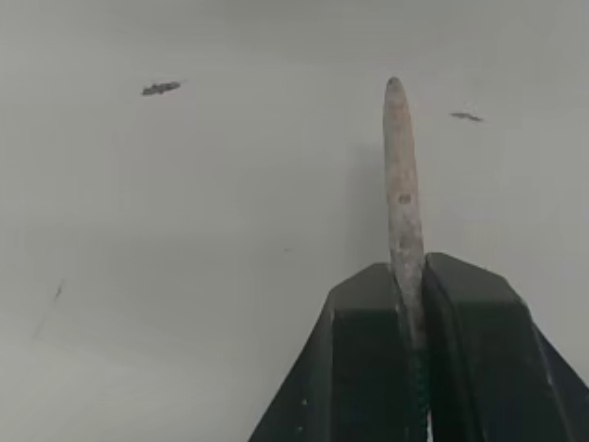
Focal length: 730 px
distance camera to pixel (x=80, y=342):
12.0 centimeters
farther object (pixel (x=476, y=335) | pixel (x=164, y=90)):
pixel (x=164, y=90)
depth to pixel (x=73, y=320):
12.2 centimeters
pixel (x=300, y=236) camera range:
12.4 centimeters
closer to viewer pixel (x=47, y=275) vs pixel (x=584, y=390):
pixel (x=584, y=390)
